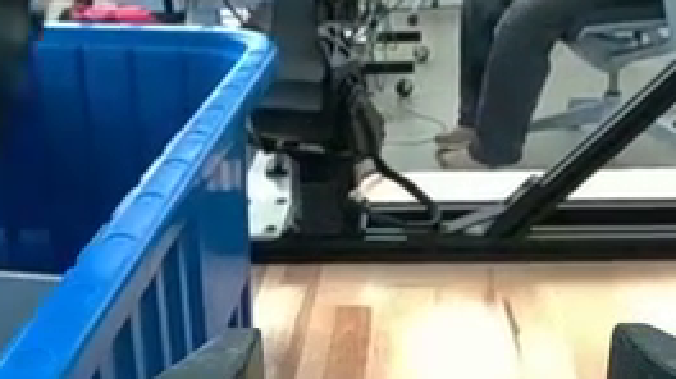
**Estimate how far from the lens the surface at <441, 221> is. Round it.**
The depth of the surface at <441, 221> is 66 centimeters.

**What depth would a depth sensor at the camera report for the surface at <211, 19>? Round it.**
From the lens, the surface at <211, 19> is about 212 centimeters away.

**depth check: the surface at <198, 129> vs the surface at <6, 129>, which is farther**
Of the pair the surface at <198, 129> and the surface at <6, 129>, the one farther out is the surface at <6, 129>.

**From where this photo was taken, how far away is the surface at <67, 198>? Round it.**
The distance from the camera to the surface at <67, 198> is 55 centimeters.

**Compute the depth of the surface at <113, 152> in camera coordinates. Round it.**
In this image, the depth of the surface at <113, 152> is roughly 53 centimeters.

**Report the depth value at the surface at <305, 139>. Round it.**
The distance between the lens and the surface at <305, 139> is 61 centimeters.

